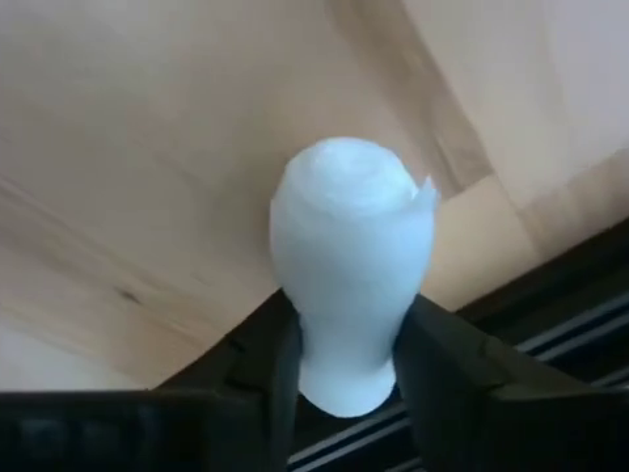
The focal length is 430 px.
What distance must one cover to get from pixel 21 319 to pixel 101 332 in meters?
0.02

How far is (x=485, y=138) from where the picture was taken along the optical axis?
107 mm

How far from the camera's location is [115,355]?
0.451 ft

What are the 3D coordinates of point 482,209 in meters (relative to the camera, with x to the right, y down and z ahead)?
(0.048, -0.008, 0.121)

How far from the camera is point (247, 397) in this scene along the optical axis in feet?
0.18

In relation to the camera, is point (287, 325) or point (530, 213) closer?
point (287, 325)

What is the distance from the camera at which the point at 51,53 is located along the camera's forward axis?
81 mm

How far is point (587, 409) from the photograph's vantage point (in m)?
0.04

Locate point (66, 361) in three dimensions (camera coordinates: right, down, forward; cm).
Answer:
(-7.9, 4.0, 13.5)

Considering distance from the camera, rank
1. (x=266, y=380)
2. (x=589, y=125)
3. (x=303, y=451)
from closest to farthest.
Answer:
(x=266, y=380)
(x=589, y=125)
(x=303, y=451)

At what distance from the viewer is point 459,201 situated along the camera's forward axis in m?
0.12

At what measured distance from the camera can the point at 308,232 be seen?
82 mm

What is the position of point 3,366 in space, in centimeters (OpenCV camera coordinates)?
(-9.7, 4.1, 13.2)

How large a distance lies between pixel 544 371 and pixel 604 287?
88mm

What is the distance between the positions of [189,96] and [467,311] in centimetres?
11.1

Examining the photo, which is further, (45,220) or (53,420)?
(45,220)

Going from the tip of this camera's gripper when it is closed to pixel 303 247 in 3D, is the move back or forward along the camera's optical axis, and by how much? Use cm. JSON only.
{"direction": "back", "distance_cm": 2.6}

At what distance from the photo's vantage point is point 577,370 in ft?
0.49

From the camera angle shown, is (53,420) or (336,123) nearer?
(53,420)

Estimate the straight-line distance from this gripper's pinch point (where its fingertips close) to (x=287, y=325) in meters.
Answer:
0.03

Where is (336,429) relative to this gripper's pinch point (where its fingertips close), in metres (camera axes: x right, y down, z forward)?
(-0.003, 0.051, 0.045)

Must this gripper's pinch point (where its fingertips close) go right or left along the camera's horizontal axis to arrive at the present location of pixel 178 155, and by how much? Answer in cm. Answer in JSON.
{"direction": "left", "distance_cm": 4.2}

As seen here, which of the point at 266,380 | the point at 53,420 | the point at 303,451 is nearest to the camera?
the point at 53,420

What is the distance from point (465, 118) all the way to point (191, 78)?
0.06m

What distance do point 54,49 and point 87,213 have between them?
3.8 centimetres

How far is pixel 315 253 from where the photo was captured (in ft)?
0.27
